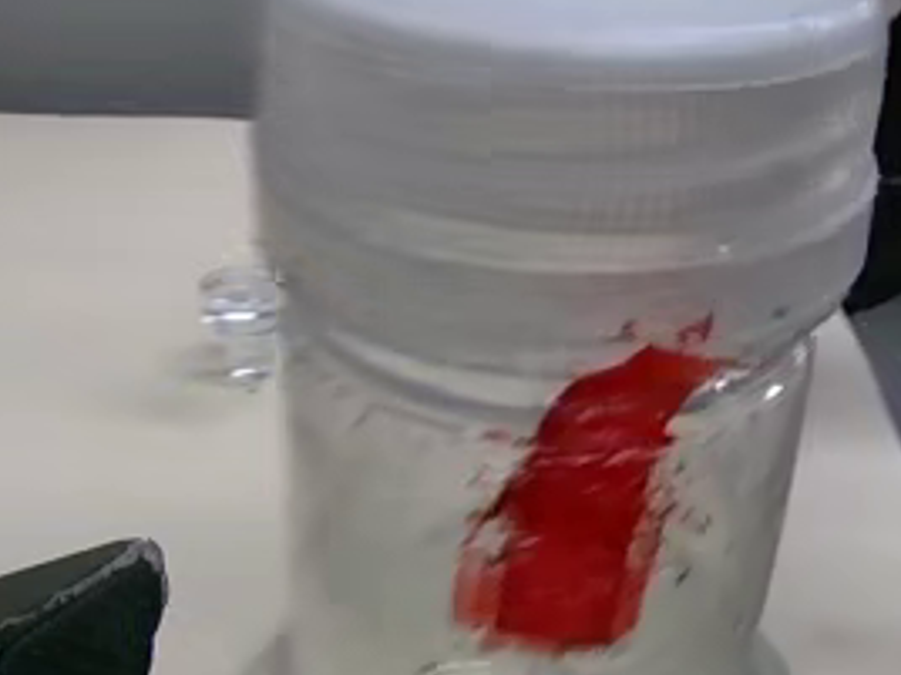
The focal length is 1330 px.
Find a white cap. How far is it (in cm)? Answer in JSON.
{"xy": [458, 199], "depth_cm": 6.4}
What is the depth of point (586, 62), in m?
0.063
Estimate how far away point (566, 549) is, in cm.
7.7
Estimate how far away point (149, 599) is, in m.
0.101
